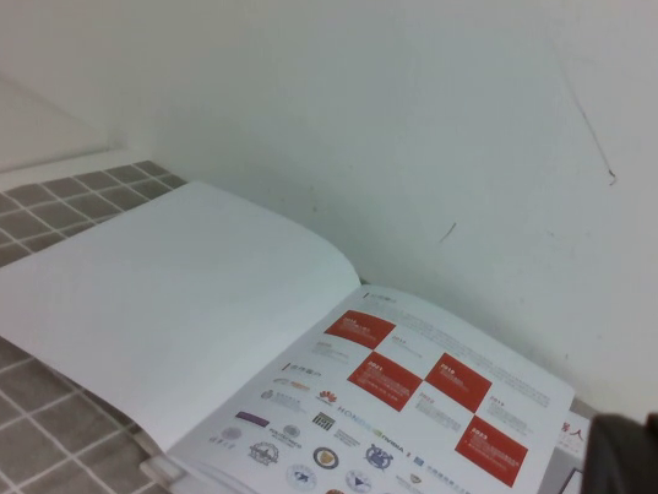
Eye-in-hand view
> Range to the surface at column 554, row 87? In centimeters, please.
55.4 cm
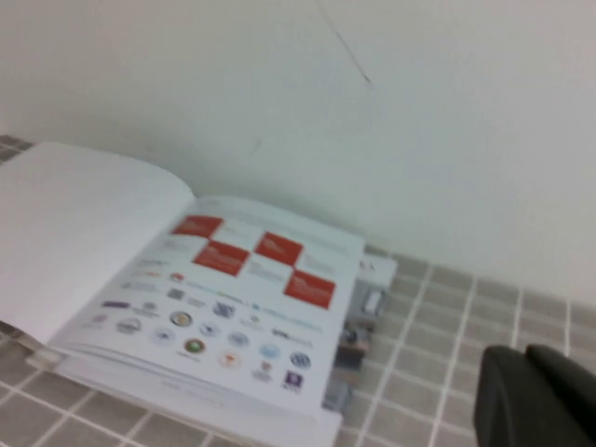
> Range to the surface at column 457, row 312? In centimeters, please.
58.9 cm
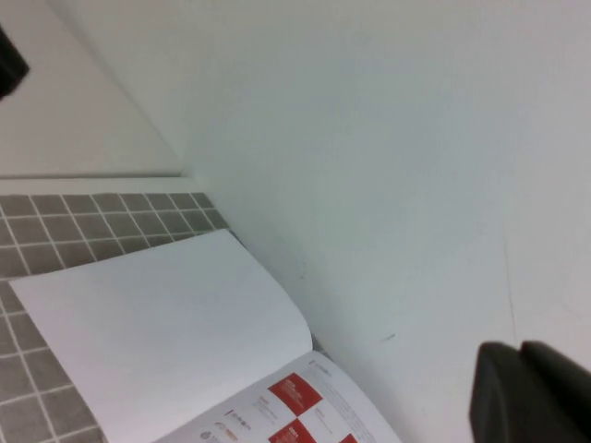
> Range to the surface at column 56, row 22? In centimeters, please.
109.9 cm
